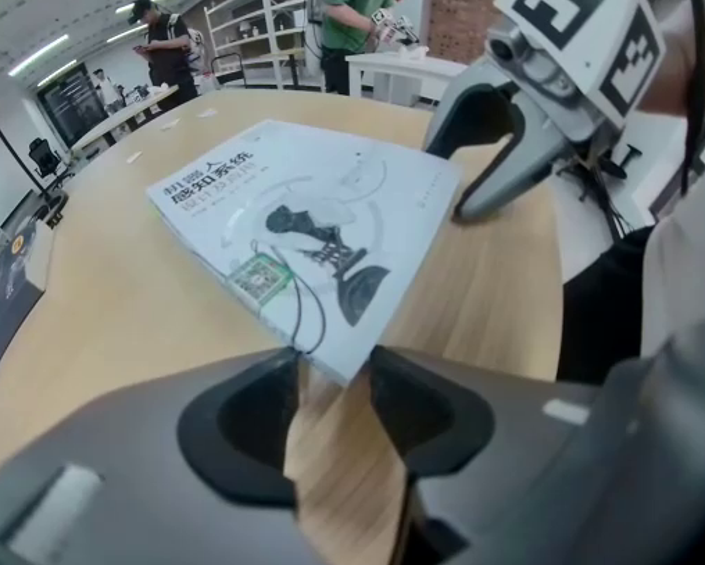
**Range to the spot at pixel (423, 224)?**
I'd estimate 13.8 centimeters.

